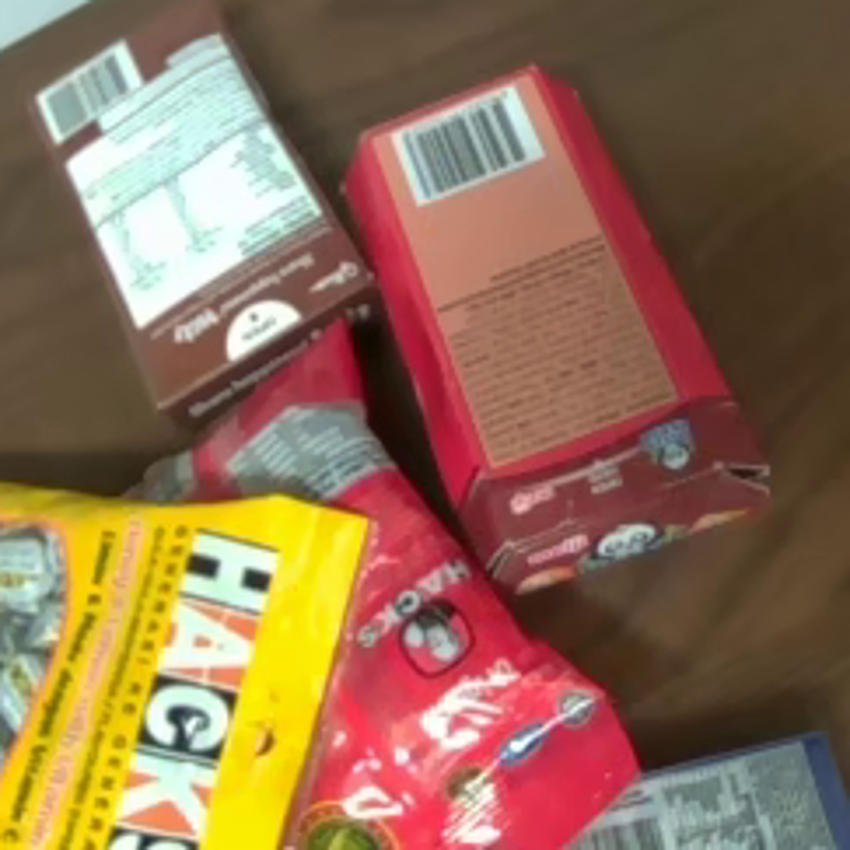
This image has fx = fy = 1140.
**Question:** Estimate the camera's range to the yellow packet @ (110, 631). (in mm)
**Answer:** 289 mm

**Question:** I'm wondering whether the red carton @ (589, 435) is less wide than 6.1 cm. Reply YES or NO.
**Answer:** NO

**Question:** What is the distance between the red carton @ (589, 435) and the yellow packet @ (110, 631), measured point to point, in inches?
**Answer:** 5.2 in

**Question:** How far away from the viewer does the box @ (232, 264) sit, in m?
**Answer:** 0.356 m

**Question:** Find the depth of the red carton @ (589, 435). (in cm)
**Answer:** 29.3 cm

